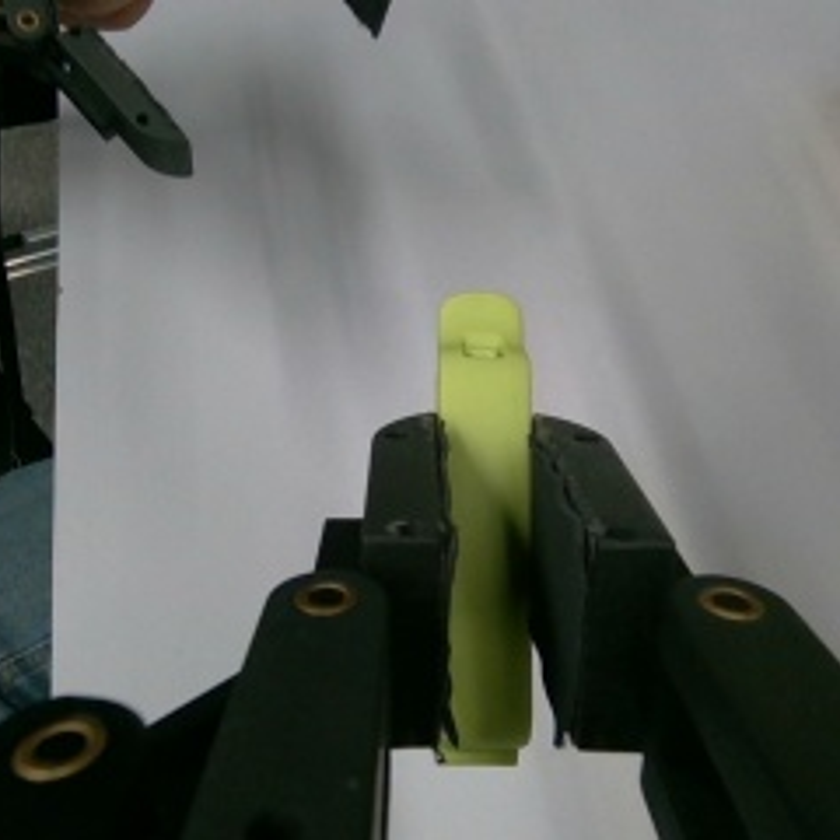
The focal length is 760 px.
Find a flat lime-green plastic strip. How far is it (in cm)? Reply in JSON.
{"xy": [484, 526], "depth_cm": 9.1}
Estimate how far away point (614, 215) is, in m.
0.288
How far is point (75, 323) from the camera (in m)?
0.304
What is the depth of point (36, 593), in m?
0.362
